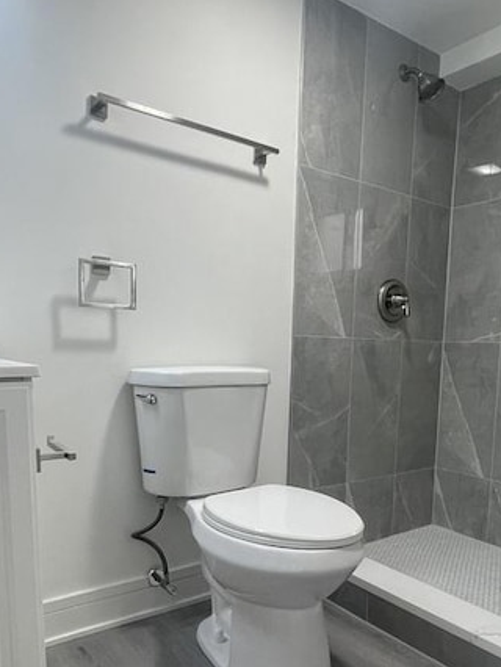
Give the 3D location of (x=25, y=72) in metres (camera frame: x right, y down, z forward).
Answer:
(-0.56, -0.63, 1.51)

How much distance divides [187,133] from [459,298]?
52.3 inches

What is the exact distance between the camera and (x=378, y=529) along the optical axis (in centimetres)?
215

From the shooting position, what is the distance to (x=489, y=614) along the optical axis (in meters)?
1.41

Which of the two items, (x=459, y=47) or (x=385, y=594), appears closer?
(x=385, y=594)

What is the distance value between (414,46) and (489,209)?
0.70 m

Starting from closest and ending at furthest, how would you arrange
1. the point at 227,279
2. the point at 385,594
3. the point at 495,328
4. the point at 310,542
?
the point at 310,542, the point at 385,594, the point at 227,279, the point at 495,328

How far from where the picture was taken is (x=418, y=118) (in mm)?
2281

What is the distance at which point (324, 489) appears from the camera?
1.99m

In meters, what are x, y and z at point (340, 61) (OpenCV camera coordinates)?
(0.33, -0.94, 2.07)

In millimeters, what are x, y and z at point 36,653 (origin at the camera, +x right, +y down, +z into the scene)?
(-426, 649, 1016)

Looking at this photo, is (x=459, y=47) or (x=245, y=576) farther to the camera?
(x=459, y=47)

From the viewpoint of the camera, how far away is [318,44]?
2020 millimetres

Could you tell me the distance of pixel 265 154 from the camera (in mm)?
1887

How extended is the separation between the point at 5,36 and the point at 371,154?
125 centimetres

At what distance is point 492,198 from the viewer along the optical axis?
2.25 metres

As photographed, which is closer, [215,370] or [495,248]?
[215,370]

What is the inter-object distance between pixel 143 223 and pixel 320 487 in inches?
44.1

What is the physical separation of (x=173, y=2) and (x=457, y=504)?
83.3 inches

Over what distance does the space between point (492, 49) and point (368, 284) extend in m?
0.98

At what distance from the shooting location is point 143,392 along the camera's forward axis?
156 cm

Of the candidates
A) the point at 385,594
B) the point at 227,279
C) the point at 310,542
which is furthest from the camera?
the point at 227,279

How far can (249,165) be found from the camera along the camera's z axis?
6.15 ft
